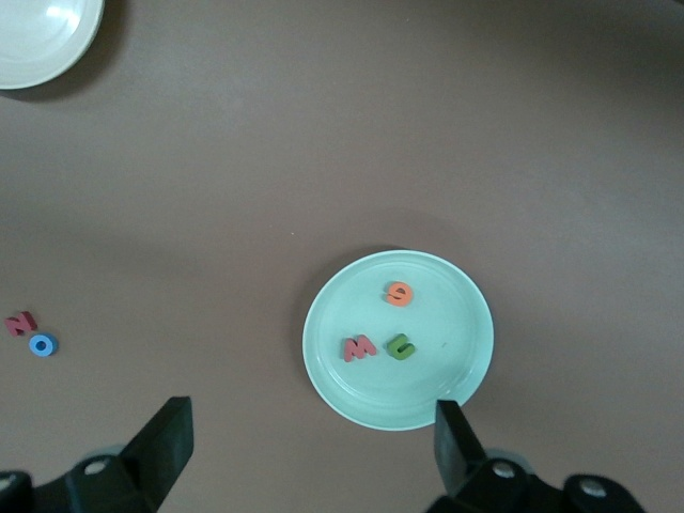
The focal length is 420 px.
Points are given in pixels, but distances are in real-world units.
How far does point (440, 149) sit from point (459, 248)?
10.5 centimetres

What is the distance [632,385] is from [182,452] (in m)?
0.512

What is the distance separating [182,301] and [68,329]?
0.430ft

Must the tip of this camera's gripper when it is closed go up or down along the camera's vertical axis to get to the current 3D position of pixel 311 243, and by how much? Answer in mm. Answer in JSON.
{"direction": "up", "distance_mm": 75}

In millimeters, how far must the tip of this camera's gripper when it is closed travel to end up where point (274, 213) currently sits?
292

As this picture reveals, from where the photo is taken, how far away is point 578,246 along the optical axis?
43.9 cm

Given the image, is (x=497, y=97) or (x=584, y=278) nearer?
(x=497, y=97)

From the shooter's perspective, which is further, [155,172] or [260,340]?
[260,340]

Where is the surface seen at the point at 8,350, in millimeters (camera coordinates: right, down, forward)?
(-372, 102, 453)

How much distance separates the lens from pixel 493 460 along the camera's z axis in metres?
0.109

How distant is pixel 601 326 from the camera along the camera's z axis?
45.6 cm

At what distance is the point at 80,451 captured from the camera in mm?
478

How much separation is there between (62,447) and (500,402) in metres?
0.509

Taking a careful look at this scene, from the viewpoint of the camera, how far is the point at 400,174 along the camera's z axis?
0.422 m

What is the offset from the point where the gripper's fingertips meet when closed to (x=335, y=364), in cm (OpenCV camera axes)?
(0.0, 5.7, 28.8)

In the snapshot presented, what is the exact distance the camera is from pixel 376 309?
443 mm

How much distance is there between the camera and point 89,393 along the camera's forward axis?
1.522 feet

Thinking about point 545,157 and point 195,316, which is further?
point 195,316

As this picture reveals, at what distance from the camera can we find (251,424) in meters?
0.473

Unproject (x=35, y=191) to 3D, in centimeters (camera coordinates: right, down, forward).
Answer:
(-31.8, -6.8, 42.1)

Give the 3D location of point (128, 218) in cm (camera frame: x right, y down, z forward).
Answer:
(-22.5, -4.1, 42.8)

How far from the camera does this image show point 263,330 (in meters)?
0.452

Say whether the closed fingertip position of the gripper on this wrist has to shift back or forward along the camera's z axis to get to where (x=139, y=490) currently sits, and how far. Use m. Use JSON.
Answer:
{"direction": "back", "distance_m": 0.053}

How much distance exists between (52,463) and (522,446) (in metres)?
0.550

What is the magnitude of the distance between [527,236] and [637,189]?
0.404 feet
